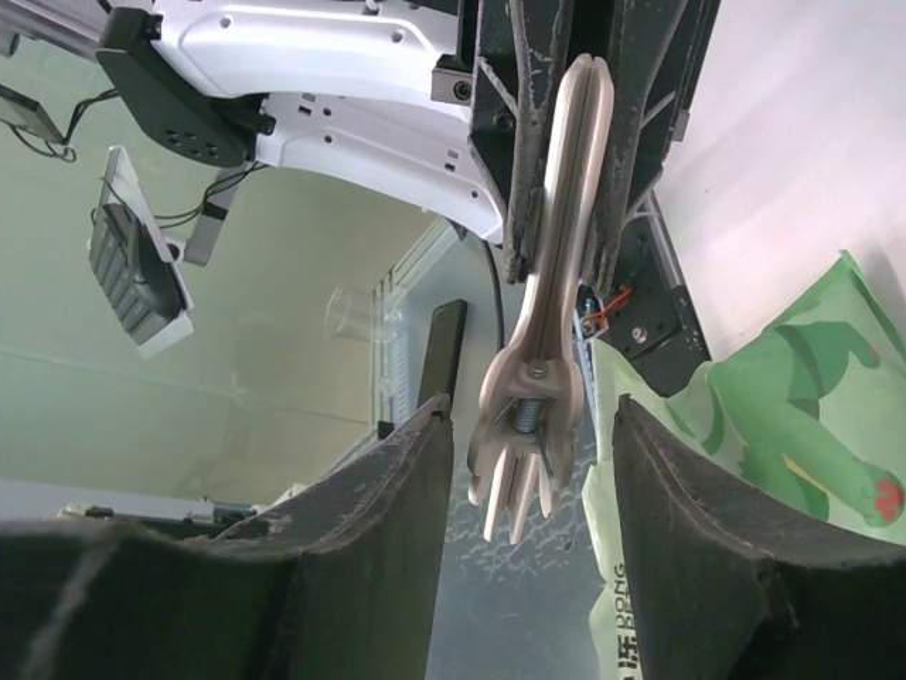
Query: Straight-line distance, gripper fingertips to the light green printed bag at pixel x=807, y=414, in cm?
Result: 26
